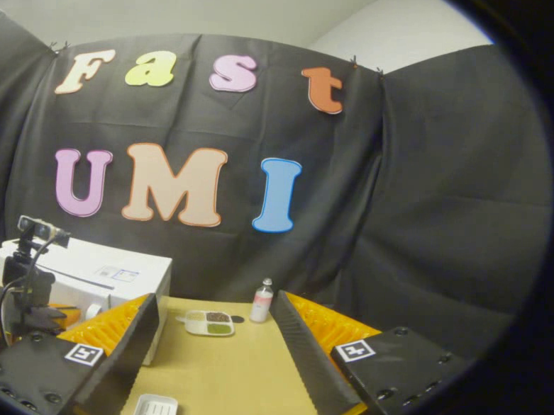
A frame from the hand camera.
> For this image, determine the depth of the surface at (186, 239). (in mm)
764 millimeters
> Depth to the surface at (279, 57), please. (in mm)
827 millimeters
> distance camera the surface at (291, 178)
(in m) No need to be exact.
0.86 meters
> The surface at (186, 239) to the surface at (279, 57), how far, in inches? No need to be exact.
39 inches
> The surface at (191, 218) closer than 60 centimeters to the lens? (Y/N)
N
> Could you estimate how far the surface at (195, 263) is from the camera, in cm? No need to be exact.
78 centimeters
